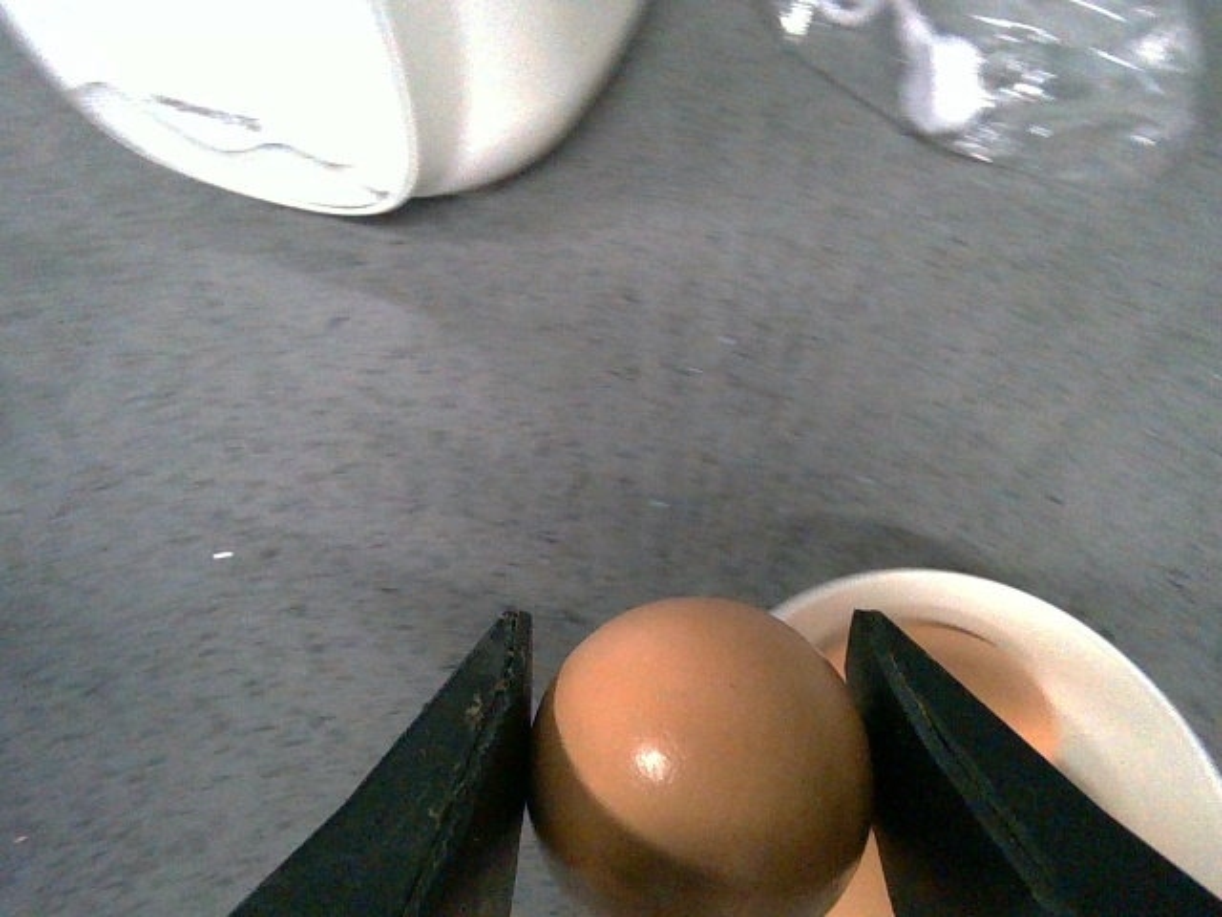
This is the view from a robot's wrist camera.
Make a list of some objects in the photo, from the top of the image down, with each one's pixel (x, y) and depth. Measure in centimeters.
1. clear plastic bag: [1053, 88]; 28.6 cm
2. white bowl: [1119, 738]; 16.8 cm

